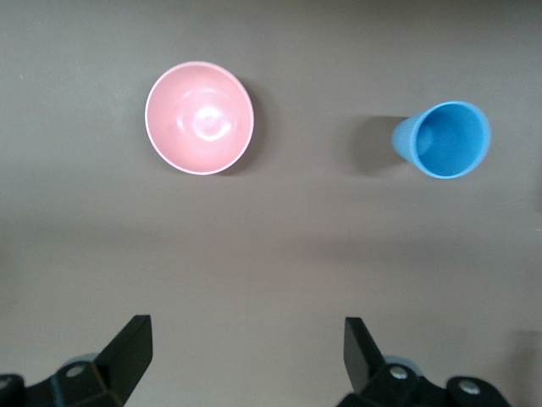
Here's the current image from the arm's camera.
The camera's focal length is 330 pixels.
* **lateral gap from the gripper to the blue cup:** Right by 239 mm
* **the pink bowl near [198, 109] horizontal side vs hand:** Left
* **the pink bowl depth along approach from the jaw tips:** 299 mm
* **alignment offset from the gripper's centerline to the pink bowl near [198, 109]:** Left by 87 mm, then up by 155 mm
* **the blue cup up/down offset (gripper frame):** Up by 113 mm
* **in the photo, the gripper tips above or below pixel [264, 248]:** Below
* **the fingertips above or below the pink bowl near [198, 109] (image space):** Below
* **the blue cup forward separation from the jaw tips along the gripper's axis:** 276 mm
